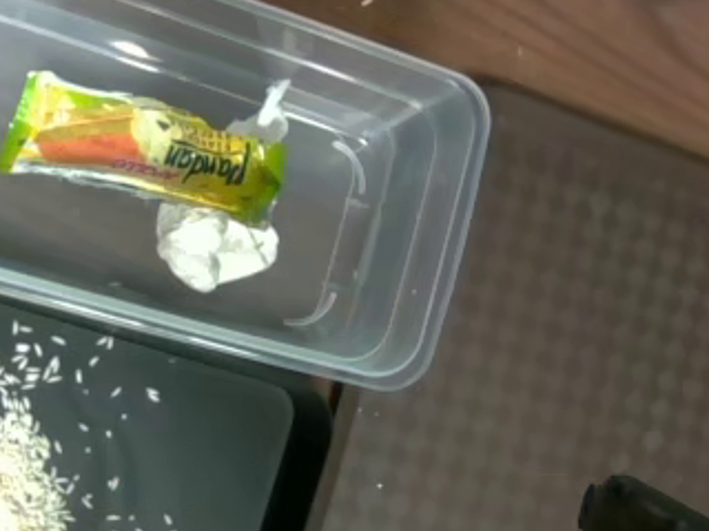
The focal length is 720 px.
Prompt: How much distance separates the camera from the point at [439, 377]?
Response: The point at [439, 377] sits about 403mm away.

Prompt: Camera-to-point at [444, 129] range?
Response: Looks like 320mm.

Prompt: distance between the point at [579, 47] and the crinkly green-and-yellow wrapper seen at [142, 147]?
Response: Approximately 268mm.

